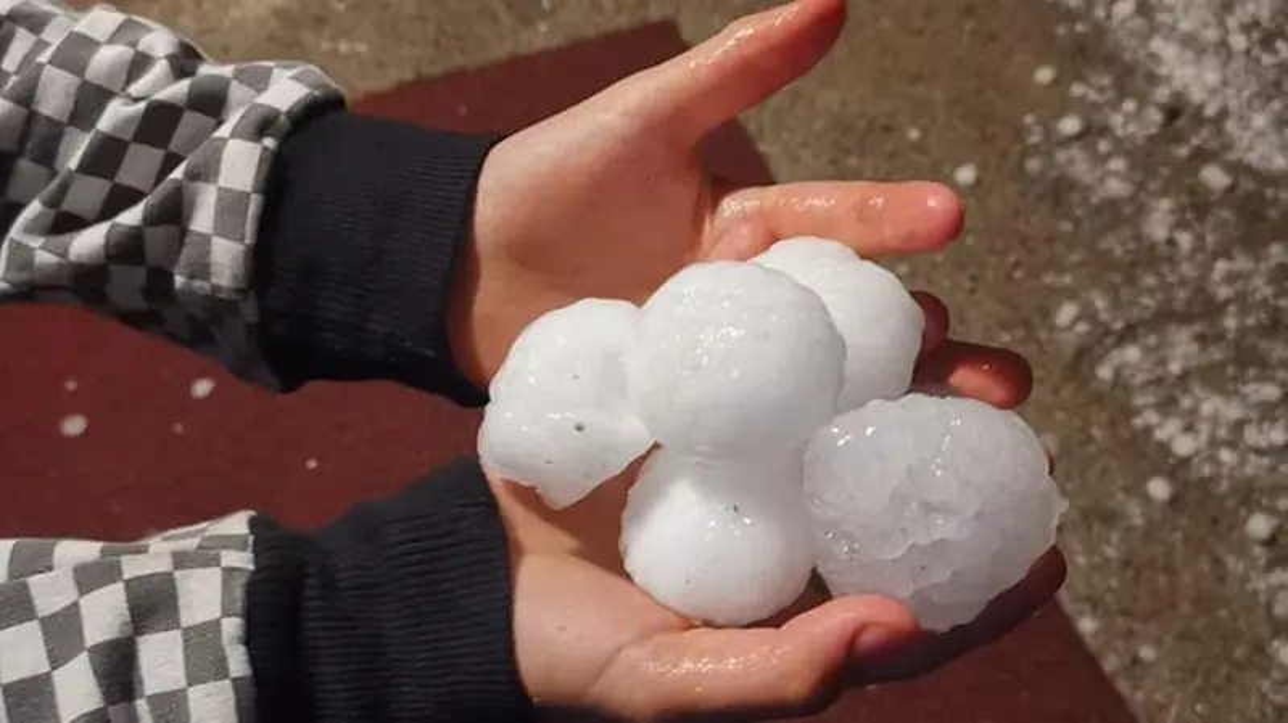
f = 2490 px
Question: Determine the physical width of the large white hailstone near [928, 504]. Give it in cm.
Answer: approximately 6.4cm

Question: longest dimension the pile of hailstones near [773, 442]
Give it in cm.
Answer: approximately 14.6cm

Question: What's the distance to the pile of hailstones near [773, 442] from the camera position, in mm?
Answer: approximately 628mm

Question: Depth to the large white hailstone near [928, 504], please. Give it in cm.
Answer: approximately 61.7cm

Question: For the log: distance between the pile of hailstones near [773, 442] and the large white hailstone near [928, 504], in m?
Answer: approximately 0.042m

